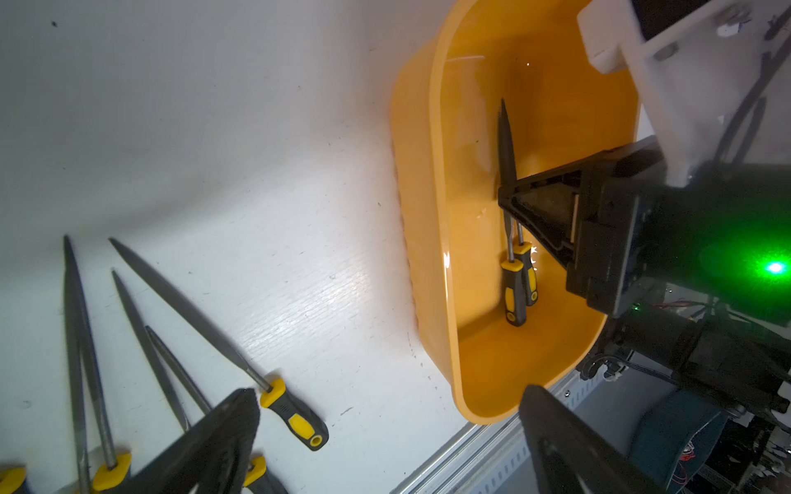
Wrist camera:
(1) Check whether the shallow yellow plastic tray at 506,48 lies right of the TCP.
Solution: Yes.
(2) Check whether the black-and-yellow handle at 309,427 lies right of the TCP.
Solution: No.
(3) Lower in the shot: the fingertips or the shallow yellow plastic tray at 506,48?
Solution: The fingertips.
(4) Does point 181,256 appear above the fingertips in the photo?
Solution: Yes.
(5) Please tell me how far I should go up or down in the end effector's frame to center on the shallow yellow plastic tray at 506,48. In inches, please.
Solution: Up: 4.5 inches.
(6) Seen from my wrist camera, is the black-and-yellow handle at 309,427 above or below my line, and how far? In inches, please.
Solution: Down: 4.0 inches.
